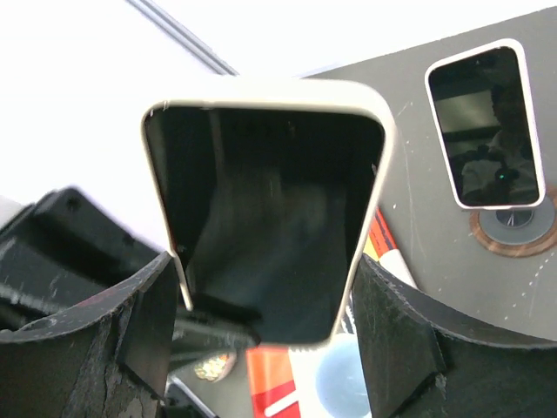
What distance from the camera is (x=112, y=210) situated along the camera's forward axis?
2.535 feet

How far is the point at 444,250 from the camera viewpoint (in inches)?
16.64

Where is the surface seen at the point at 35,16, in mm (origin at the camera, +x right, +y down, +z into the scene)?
(-472, -380, 655)

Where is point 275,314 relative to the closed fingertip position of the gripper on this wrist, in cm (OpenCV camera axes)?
(0.2, 2.7, 0.7)

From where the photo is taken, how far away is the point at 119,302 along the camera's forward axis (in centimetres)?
8.7

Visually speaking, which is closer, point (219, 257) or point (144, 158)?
point (144, 158)

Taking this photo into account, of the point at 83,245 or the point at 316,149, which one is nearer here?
the point at 316,149

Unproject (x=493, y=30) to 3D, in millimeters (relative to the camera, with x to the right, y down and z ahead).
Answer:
(317, -266, 495)

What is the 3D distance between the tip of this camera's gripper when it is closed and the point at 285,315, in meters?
0.03

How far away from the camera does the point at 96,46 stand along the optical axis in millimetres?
725

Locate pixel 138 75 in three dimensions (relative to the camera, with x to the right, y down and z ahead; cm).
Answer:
(-32.4, -31.7, 78.6)

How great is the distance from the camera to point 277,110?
89mm

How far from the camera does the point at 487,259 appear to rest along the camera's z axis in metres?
0.38

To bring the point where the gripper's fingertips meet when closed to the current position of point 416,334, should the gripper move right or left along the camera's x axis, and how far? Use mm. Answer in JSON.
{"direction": "right", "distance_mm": 37}

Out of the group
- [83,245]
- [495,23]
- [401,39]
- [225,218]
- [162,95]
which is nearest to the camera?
[162,95]

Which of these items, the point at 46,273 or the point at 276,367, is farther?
the point at 276,367

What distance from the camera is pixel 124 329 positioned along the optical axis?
0.274ft

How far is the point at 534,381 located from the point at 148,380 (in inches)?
3.73

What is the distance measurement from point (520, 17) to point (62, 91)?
815mm

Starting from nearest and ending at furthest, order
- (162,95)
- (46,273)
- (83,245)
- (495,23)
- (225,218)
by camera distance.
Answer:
(162,95)
(225,218)
(46,273)
(83,245)
(495,23)

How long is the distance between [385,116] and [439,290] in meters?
0.38

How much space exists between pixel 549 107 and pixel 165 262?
0.48m

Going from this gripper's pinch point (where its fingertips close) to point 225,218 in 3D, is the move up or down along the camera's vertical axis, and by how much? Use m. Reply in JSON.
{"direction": "up", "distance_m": 0.018}

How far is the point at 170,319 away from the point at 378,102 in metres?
0.10

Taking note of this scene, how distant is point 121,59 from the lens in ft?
2.49

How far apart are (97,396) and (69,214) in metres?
0.12

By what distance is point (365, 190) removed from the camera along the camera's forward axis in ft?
0.35
